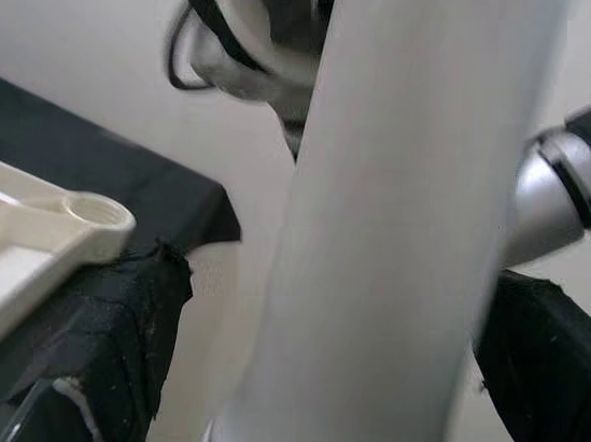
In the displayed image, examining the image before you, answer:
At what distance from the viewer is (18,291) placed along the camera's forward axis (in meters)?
0.27

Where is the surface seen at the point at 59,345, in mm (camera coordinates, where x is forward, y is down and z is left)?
(63, 18, 34)

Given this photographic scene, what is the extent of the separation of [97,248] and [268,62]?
268 mm

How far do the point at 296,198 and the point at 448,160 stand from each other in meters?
0.03

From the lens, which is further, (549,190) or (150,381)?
(549,190)

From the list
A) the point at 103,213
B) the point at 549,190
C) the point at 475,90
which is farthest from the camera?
the point at 103,213

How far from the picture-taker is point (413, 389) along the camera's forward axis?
73 millimetres

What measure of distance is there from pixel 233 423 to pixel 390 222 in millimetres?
48

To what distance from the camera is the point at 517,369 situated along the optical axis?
7.8 centimetres

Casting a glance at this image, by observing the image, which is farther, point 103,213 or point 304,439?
point 103,213

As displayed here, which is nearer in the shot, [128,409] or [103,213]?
[128,409]

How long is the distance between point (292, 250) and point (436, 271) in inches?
0.96

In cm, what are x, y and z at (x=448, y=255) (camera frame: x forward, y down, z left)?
(7.2, 0.6, -2.5)

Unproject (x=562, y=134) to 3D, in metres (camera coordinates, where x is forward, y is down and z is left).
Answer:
(0.243, -0.048, -0.149)

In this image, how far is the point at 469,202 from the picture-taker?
2.77 inches

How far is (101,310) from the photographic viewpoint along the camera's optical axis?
7.0 centimetres

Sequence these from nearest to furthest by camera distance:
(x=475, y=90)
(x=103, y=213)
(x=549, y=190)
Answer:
(x=475, y=90)
(x=549, y=190)
(x=103, y=213)

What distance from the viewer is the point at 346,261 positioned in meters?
0.07

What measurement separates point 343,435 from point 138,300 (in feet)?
0.13

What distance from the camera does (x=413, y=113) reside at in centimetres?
6.7

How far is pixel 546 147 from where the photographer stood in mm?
242

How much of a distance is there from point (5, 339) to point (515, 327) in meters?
0.28

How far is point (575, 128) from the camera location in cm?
24.2
